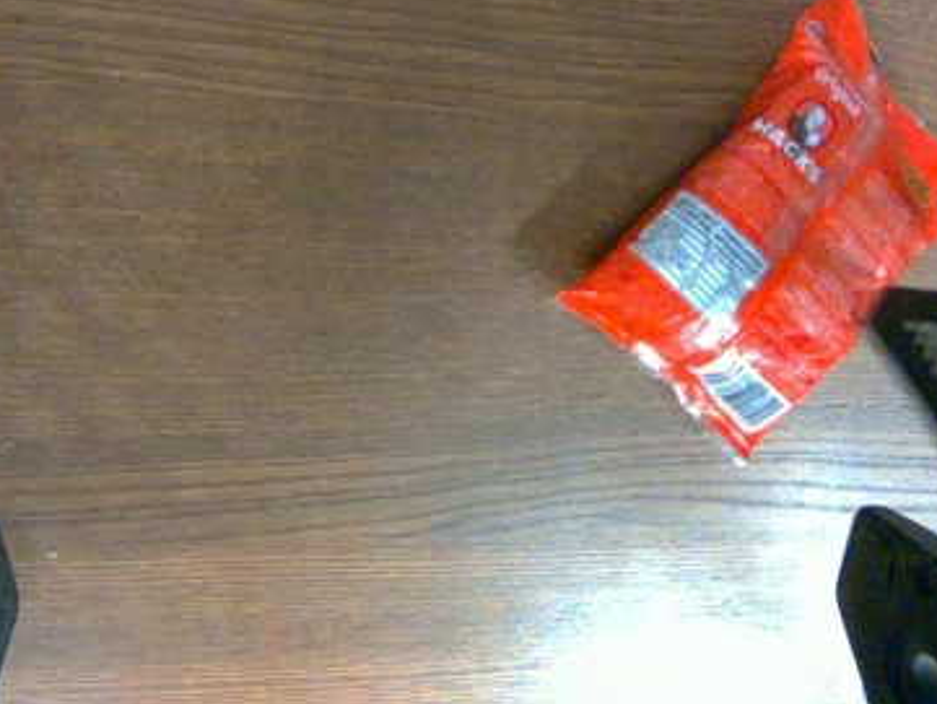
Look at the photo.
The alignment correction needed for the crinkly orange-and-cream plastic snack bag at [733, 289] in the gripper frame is 11.1 centimetres right and 7.4 centimetres down.
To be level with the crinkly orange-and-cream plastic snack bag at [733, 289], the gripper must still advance 20.5 centimetres.
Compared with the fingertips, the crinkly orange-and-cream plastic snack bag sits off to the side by 11.1 centimetres right.
